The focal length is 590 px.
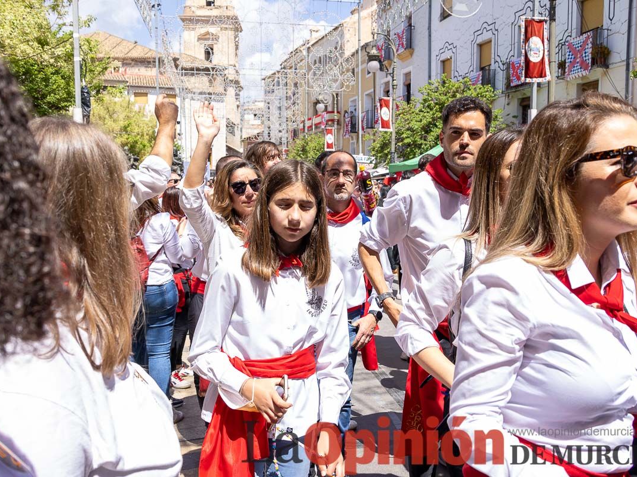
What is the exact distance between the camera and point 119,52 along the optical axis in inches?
2242

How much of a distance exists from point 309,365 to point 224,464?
0.52 m

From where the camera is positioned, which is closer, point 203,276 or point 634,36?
point 203,276

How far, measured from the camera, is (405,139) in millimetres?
22022

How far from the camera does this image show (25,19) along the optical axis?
14700 mm

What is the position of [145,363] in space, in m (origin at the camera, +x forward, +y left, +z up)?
(4.18, 1.24, -0.90)

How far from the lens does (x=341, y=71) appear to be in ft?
75.2

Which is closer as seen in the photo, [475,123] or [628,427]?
[628,427]

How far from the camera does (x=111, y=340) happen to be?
115 centimetres

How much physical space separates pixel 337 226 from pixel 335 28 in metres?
25.4

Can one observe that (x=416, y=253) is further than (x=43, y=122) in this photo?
Yes

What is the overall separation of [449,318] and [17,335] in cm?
204

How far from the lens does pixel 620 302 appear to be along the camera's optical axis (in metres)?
1.54

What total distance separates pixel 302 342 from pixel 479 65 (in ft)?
70.5

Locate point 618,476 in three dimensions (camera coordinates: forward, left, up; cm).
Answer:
(150, -76, -60)

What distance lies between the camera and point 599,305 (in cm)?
148

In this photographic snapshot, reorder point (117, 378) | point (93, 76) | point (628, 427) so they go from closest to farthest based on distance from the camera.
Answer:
point (117, 378), point (628, 427), point (93, 76)

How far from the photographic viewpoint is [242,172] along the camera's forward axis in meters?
3.71

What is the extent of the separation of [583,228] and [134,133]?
39744 mm

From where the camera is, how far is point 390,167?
1807cm

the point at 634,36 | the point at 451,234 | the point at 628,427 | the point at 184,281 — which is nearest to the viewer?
the point at 628,427

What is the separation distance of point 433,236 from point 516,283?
1.79 meters

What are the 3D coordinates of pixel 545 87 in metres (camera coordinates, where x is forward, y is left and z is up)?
(18.88, -7.23, 4.83)
